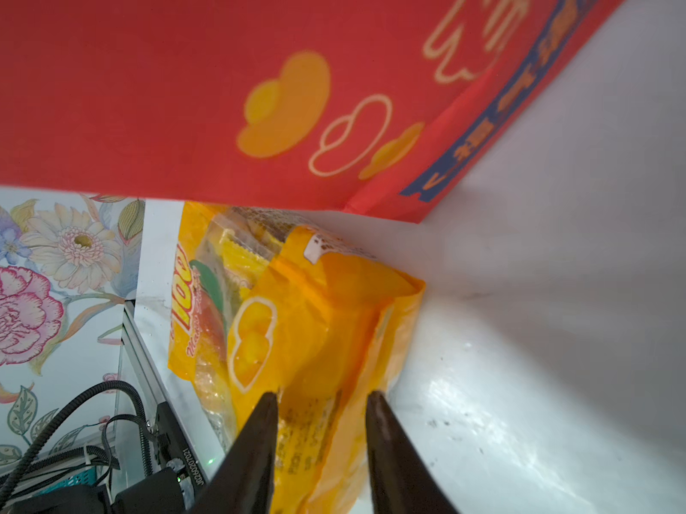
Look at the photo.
farthest of the yellow packet at (296, 333) and the spot at pixel (263, 85):
the yellow packet at (296, 333)
the spot at pixel (621, 230) vs the spot at pixel (216, 243) nearer:
the spot at pixel (621, 230)
straight-line distance the spot at pixel (621, 230) to the yellow packet at (296, 333):
4 inches
